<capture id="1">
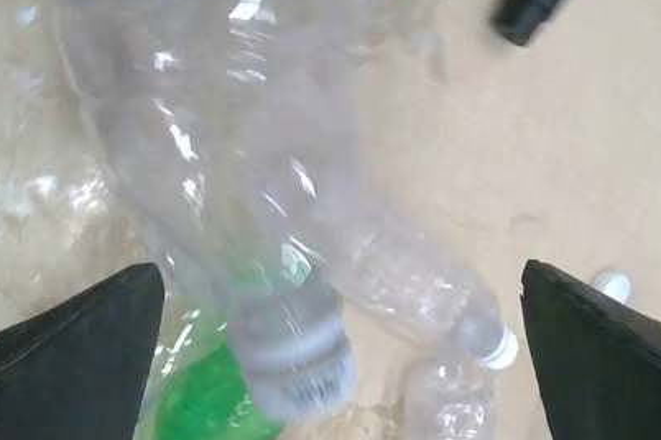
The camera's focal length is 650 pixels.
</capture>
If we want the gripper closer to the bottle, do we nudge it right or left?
right
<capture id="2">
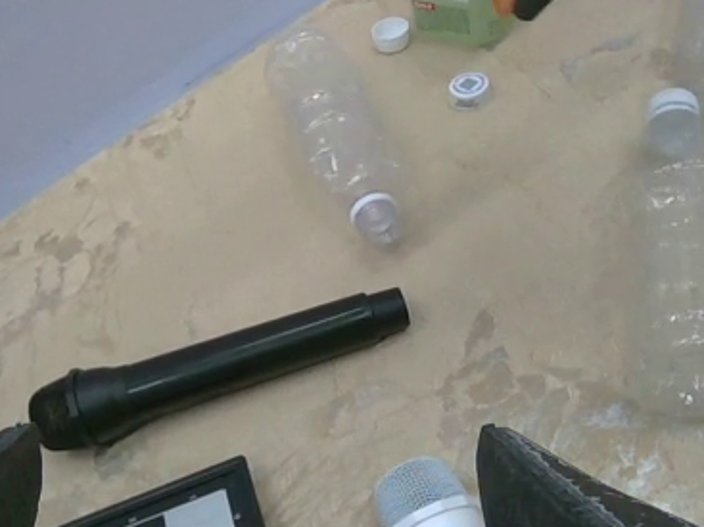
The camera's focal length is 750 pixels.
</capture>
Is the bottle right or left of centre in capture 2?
right
